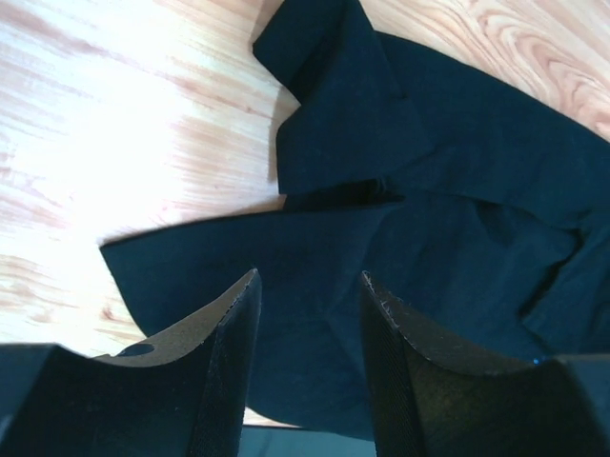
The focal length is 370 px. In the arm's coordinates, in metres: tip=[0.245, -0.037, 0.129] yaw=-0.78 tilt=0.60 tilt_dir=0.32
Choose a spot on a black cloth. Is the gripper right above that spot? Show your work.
Black cloth: at (431, 178)
Where the gripper would land: (257, 205)
Gap right in the picture ≈ 0.137 m
Gap up in the picture ≈ 0.013 m
Picture right, in the arm's axes = (cos(yaw), sin(yaw)) = (cos(-0.78), sin(-0.78)) = (0.711, -0.703)
Picture up, in the arm's axes = (-sin(yaw), cos(yaw)) = (0.703, 0.711)
Move = gap right × picture right + gap up × picture up = 0.137 × (0.711, -0.703) + 0.013 × (0.703, 0.711) = (0.107, -0.087) m
New position = tip + move = (0.245, -0.037) + (0.107, -0.087) = (0.352, -0.124) m
Distance to move = √(0.107² + (-0.087)²) = 0.138 m
Lined up (within 0.02 m)? 0.138 ≥ 0.02, so no
